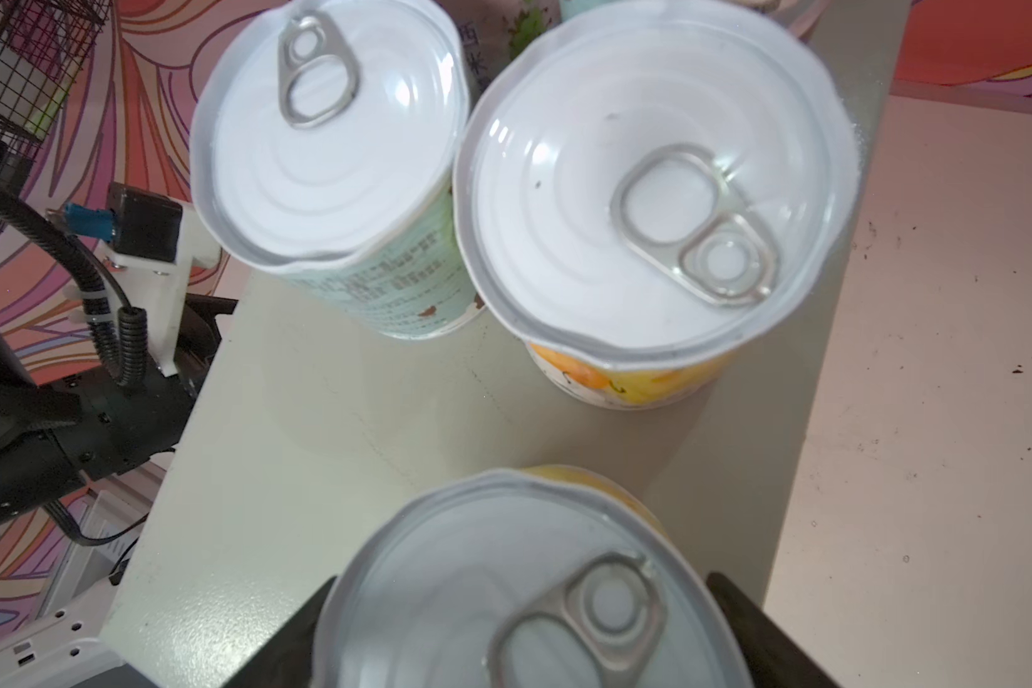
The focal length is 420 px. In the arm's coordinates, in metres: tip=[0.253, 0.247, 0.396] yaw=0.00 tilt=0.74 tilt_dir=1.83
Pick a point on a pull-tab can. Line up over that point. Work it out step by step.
Pull-tab can: at (332, 109)
Spot straight below the gripper: (513, 598)
Error right in the image ~ -0.039 m
Error up in the image ~ 0.107 m
Image right, in the arm's axes = (cos(yaw), sin(yaw)) = (cos(0.00), sin(0.00)) = (1.000, 0.000)
Image up, in the arm's axes = (-sin(yaw), cos(yaw)) = (0.000, 1.000)
Move = error right * image right + error up * image up = -0.039 * (1.000, 0.000) + 0.107 * (0.000, 1.000) = (-0.039, 0.107) m
New position = tip + move = (0.253, 0.247) + (-0.039, 0.107) = (0.214, 0.354) m
Distance to move = sqrt((-0.039)**2 + 0.107**2) = 0.114 m
Lined up before moving (within 0.02 m)? 0.114 >= 0.02, so no
